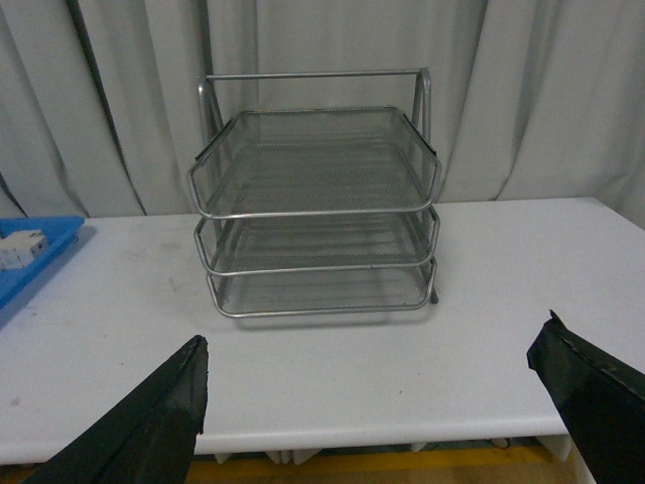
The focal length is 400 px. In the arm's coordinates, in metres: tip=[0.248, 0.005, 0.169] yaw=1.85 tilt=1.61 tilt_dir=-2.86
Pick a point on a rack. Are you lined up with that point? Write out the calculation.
Rack: pixel (328, 211)
Spot straight below the gripper: below the image
Offset right in the image ≈ -0.007 m
Offset up in the image ≈ 0.296 m
Image right, in the arm's axes = (cos(yaw), sin(yaw)) = (cos(1.85), sin(1.85)) = (-0.276, 0.961)
Image up, in the arm's axes = (-sin(yaw), cos(yaw)) = (-0.961, -0.276)
Move = offset right × image right + offset up × image up = -0.007 × (-0.276, 0.961) + 0.296 × (-0.961, -0.276) = (-0.283, -0.088) m
Target = tip + move = (0.248, 0.005) + (-0.283, -0.088) = (-0.035, -0.083) m
Length of the move = √((-0.283)² + (-0.088)²) = 0.296 m
Lined up (within 0.02 m)? 0.296 ≥ 0.02, so no
